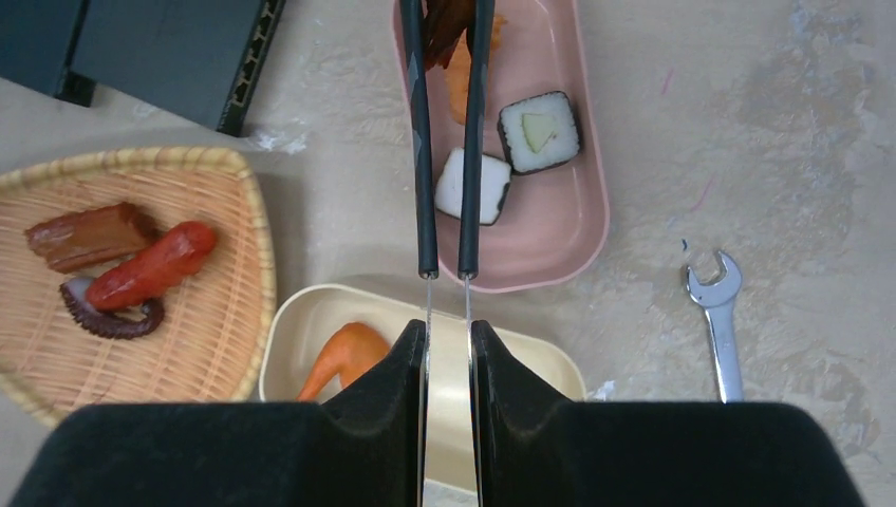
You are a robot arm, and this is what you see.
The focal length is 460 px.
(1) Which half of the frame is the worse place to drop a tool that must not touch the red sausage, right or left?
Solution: left
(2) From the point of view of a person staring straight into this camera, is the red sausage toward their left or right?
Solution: right
